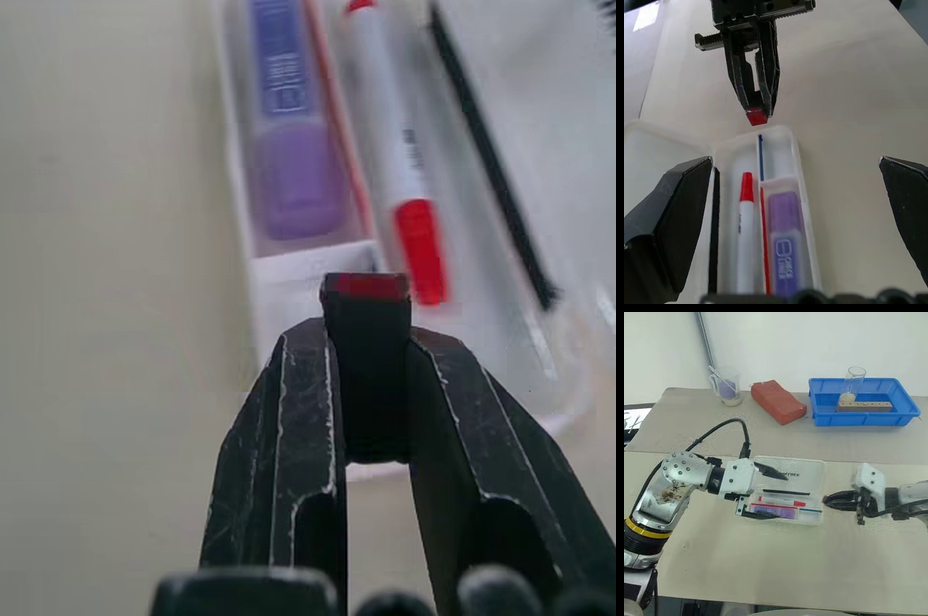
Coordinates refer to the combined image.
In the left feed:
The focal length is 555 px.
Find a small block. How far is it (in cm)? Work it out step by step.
Pixel: (368, 350)
Endpoints: (365, 275), (365, 463)
Size in the image = 463 - 275 = 188 px
Real size ~ 3.0 cm
Distance from the camera = focal length * real size / size in the image = 555 * 3.0 / 188 = 8.9 cm
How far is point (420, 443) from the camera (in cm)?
7.9
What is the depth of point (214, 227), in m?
0.183
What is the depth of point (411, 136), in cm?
18.5
